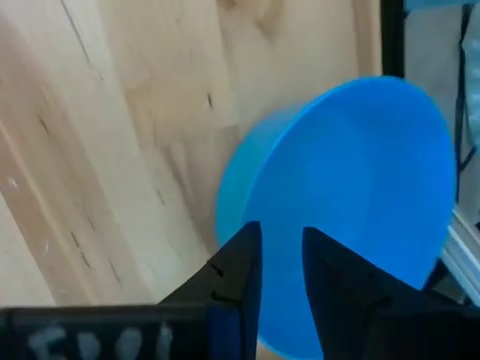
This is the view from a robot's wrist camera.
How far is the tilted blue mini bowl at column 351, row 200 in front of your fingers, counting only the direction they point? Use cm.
6.8 centimeters
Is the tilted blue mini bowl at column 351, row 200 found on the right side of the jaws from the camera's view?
yes
